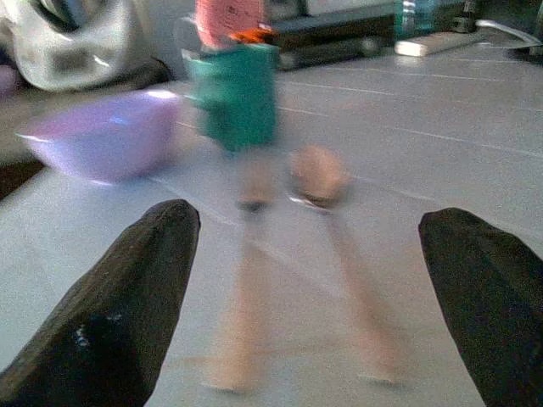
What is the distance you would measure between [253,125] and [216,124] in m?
0.034

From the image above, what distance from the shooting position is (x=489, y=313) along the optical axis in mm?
70

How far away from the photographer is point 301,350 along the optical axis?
0.486 feet

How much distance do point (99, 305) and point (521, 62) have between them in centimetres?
62.0

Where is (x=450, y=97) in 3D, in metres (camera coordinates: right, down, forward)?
(0.212, -0.121, 0.407)

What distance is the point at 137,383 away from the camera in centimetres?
6.6

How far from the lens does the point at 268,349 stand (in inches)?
5.93

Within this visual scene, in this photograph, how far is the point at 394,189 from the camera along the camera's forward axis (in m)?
0.249

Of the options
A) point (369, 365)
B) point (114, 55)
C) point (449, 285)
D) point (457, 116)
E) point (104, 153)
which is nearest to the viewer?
point (449, 285)

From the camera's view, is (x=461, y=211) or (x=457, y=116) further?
(x=457, y=116)

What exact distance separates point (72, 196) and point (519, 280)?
35.1 centimetres

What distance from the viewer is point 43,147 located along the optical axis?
0.283 metres

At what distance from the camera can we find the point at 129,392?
0.209 ft

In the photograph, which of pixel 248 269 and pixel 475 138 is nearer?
pixel 248 269

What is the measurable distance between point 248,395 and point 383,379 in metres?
0.053

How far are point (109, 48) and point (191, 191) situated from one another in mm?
695

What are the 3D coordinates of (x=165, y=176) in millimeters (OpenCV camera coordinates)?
(-101, -21, 327)

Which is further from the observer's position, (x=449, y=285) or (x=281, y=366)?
(x=281, y=366)

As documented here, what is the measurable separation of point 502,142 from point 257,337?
0.868 feet

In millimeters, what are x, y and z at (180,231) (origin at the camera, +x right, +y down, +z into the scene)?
(-24, 8, 88)

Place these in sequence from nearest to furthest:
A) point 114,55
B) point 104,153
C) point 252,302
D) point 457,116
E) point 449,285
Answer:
point 449,285, point 252,302, point 104,153, point 457,116, point 114,55

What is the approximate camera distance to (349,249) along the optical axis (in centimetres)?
19.9

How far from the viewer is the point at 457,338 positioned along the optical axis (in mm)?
82
